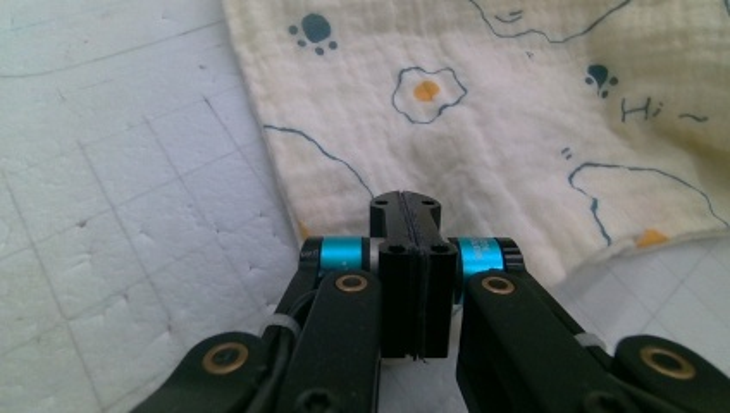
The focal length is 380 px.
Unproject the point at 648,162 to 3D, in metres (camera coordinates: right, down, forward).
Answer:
(0.114, -0.018, 0.149)

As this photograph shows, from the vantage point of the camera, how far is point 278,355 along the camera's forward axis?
5.8cm

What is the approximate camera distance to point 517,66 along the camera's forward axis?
0.16m

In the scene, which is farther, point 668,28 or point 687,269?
point 668,28

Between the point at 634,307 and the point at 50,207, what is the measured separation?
17.8 centimetres

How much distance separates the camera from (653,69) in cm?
15.6

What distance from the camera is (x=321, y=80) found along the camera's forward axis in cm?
13.9

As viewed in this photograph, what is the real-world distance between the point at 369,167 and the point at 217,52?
72mm

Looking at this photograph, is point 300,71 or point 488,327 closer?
point 488,327

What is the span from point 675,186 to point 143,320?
190 millimetres

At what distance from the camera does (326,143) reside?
0.417ft

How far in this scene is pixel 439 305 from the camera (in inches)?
2.95

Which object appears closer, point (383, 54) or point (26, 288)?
point (26, 288)

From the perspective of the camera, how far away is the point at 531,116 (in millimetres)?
150

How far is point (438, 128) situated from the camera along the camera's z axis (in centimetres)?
13.8

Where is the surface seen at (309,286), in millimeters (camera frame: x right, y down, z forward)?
(-11, 16, 75)

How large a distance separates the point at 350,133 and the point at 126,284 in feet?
0.27

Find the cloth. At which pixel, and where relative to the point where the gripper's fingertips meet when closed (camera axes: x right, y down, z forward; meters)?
(481, 129), offset (0.034, -0.037, 0.028)
